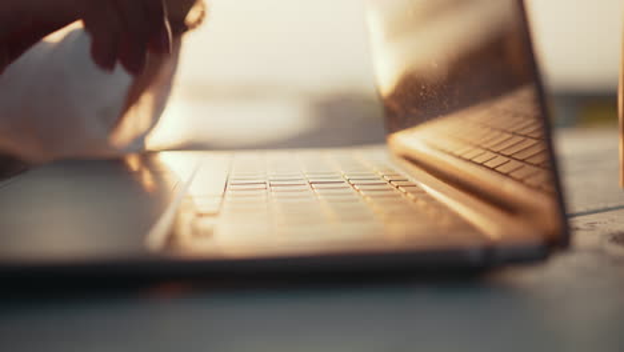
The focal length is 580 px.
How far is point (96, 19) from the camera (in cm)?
30.1
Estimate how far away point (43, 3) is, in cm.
30.8
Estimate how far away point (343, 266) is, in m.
0.160
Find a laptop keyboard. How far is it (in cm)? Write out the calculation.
Location: (319, 196)
Edge pixels: (194, 194), (460, 218)
Size in pixels = √((460 - 194)² + (218 - 194)²) = 267 px
Actual size ≈ 10.5 cm
Distance = focal length × actual size / size in pixels = 580 × 10.5 / 267 = 22.8 cm
